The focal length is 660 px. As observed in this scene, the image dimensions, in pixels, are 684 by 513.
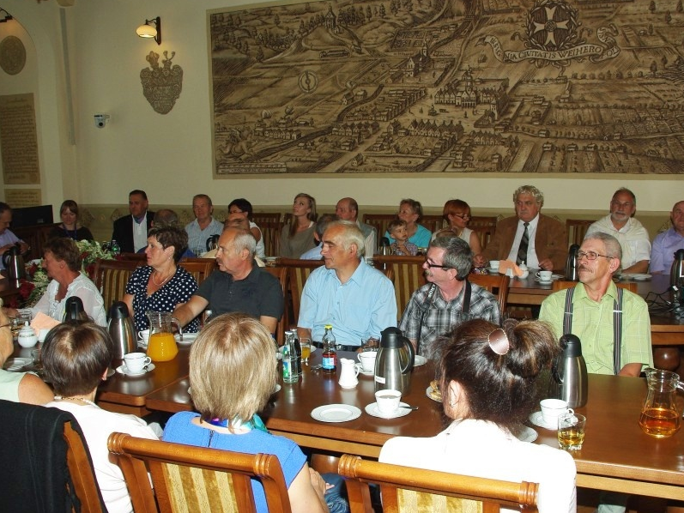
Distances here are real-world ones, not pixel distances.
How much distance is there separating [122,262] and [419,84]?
3.52 metres

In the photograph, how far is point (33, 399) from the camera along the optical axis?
205cm

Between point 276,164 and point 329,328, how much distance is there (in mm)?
4678

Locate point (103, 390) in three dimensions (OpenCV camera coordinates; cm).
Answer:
(-85, 48, 239)

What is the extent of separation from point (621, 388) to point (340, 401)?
96 cm

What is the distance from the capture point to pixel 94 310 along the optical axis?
3421mm

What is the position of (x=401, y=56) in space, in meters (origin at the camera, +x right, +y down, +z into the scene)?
(0.57, -1.93, 6.34)

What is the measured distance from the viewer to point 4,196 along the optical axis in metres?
8.68

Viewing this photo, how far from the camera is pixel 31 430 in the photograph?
1.57m

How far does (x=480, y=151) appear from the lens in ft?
20.0

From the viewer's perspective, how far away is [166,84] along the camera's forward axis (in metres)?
7.56

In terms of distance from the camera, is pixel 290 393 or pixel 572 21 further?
pixel 572 21

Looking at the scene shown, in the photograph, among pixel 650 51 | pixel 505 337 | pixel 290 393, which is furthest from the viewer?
pixel 650 51

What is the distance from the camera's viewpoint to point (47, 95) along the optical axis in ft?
26.2

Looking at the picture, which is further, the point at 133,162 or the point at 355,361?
the point at 133,162

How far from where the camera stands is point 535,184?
5.93 m

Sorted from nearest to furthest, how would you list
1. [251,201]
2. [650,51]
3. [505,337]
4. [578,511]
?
[505,337], [578,511], [650,51], [251,201]

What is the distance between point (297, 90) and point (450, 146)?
178 cm

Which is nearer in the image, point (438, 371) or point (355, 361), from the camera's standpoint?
point (438, 371)

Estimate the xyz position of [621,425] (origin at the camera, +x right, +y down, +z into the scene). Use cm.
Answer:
(82, 50, 188)

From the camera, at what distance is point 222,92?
23.8 feet

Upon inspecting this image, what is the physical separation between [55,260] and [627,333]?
8.99 feet

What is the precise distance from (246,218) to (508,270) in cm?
233
